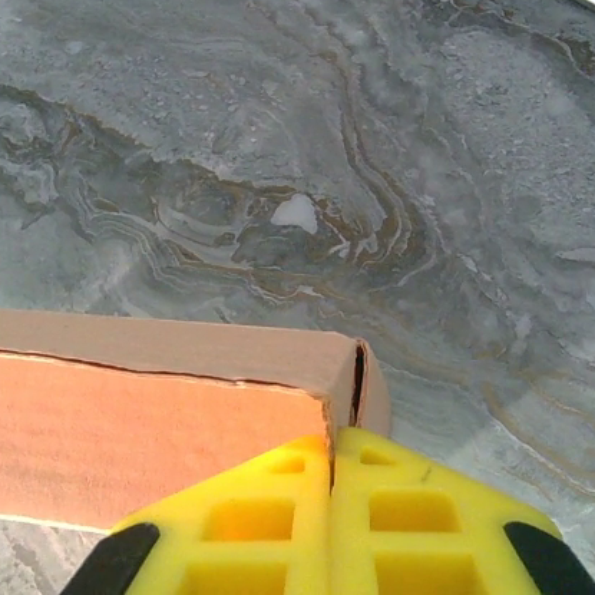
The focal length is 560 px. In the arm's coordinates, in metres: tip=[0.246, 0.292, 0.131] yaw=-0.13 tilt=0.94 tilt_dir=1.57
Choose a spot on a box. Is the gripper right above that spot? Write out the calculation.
Box: at (62, 419)
Going straight down, the gripper lands at: (392, 504)
Offset right in the picture ≈ -0.048 m
Offset up in the picture ≈ 0.009 m
Picture right, in the arm's axes = (cos(yaw), sin(yaw)) = (cos(-0.13), sin(-0.13)) = (0.992, -0.130)
Picture up, in the arm's axes = (-sin(yaw), cos(yaw)) = (0.130, 0.992)
Move = offset right * picture right + offset up * picture up = -0.048 * (0.992, -0.130) + 0.009 * (0.130, 0.992) = (-0.046, 0.015) m
Goal = tip + move = (0.246, 0.292) + (-0.046, 0.015) = (0.200, 0.307) m
Distance to move = sqrt((-0.046)^2 + 0.015^2) = 0.048 m
Lined up (within 0.02 m)? 0.048 >= 0.02, so no
